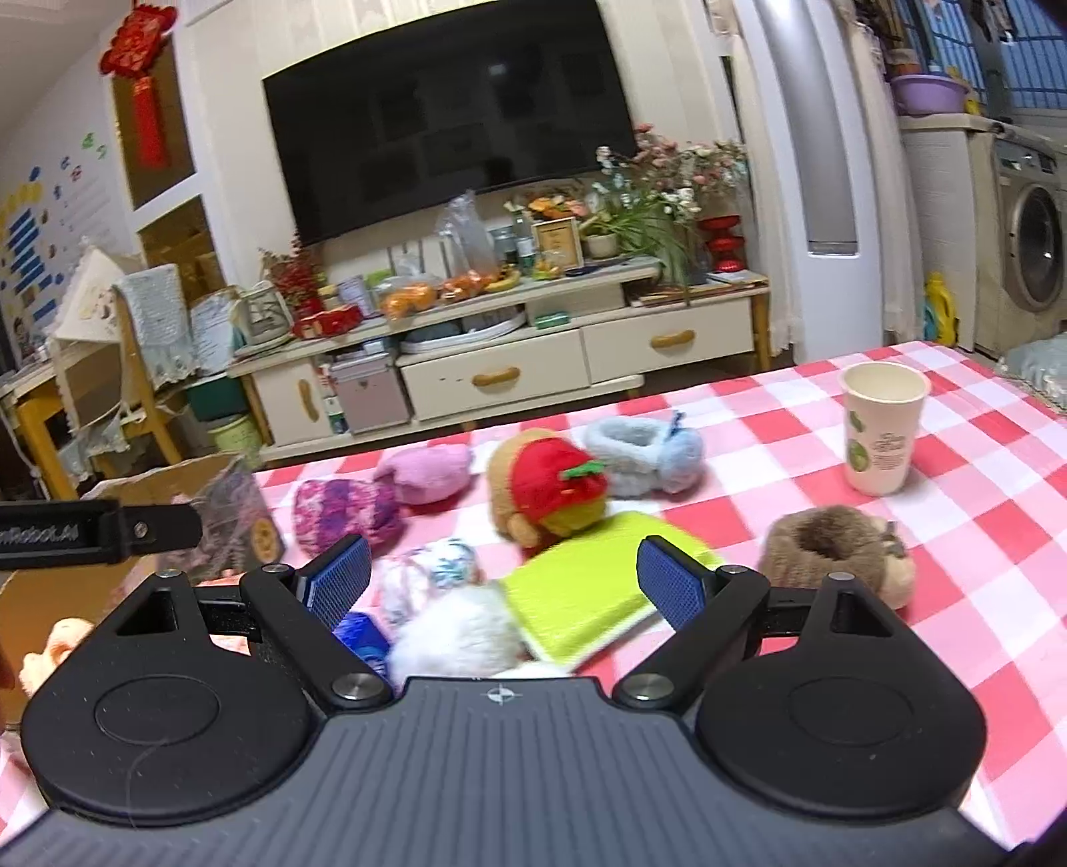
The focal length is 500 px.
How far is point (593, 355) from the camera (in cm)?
137.1
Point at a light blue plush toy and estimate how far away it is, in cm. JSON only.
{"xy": [646, 455], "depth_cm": 33.4}
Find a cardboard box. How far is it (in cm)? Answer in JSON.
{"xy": [242, 540], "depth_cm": 34.1}
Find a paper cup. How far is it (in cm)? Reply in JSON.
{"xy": [872, 471], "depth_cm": 26.4}
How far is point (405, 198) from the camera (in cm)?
146.0
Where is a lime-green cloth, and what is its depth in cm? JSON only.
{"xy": [575, 597], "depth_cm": 25.5}
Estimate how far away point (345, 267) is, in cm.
159.0
